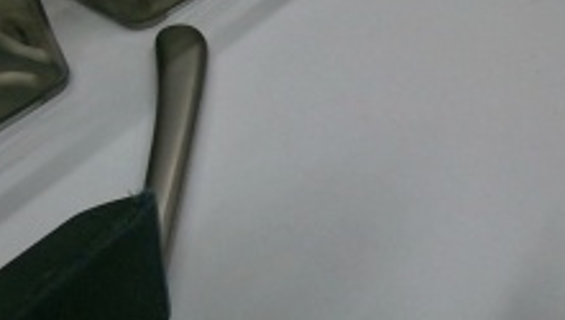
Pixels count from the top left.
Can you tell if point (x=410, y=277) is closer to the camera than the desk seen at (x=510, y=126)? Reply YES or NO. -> YES
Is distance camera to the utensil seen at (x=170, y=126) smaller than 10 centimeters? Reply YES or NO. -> NO
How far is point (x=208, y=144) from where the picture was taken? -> It's about 18.8 centimeters away.
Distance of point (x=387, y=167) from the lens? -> Somewhere near 17.8 centimeters.
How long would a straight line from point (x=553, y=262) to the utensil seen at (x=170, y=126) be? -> About 12.7 centimeters apart.
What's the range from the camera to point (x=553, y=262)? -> It's about 15.1 centimeters away.
